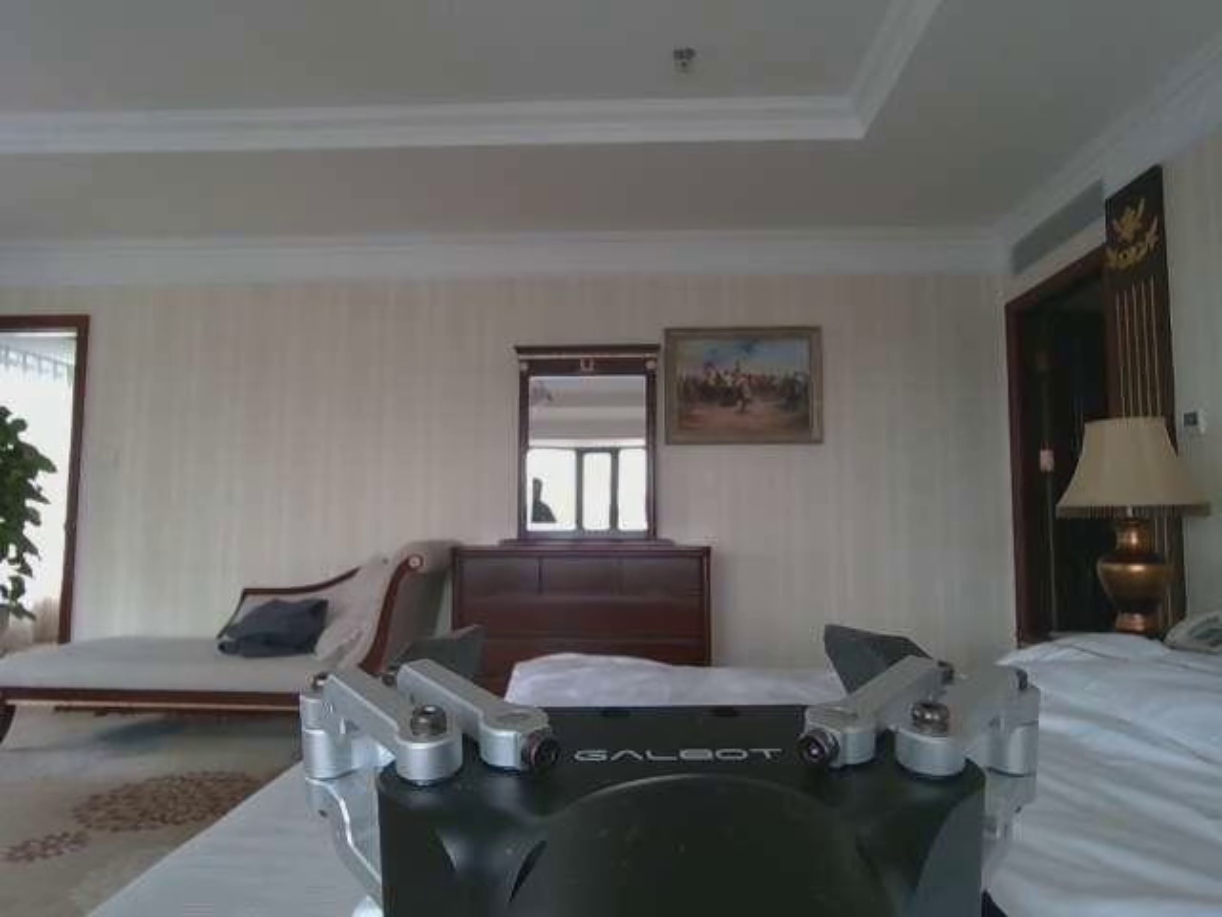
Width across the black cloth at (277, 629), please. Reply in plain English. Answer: It's about 26cm across.
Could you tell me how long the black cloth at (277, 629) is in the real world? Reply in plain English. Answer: Somewhere around 47cm.
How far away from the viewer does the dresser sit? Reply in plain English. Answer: 335cm from the camera.
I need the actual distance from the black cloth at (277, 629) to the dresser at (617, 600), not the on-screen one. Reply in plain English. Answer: Best guess: 150cm.
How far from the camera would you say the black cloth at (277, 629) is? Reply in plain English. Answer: Estimated at 330cm.
